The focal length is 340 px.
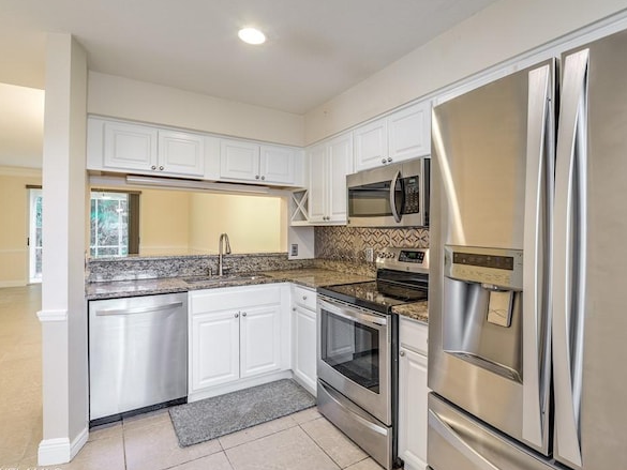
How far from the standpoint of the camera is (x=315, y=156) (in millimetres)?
3337

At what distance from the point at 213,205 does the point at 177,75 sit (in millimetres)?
2649

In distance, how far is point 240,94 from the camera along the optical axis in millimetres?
2984

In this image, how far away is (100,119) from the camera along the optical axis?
8.58 feet

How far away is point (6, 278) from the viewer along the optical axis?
25.1ft

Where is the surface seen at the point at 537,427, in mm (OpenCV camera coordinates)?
(675, 580, 1020)

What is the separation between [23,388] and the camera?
9.81ft

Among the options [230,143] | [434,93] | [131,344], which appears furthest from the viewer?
[230,143]

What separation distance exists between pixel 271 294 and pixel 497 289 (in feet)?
6.80

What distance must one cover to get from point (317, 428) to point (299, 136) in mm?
2581

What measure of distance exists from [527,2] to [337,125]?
5.29ft

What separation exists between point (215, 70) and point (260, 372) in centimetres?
241

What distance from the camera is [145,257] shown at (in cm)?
304

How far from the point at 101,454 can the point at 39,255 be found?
782cm

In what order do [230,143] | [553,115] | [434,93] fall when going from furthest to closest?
[230,143] → [434,93] → [553,115]

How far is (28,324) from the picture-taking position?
16.0 ft

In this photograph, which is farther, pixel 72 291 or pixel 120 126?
pixel 120 126

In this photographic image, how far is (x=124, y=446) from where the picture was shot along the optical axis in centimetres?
219

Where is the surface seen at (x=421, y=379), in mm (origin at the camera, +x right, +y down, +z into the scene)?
(556, 740, 1751)

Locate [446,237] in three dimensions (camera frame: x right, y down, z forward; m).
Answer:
(0.52, 0.01, 1.33)

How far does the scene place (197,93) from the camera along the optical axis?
296 centimetres

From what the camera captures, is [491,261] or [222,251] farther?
[222,251]

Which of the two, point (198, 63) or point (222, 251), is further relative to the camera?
point (222, 251)
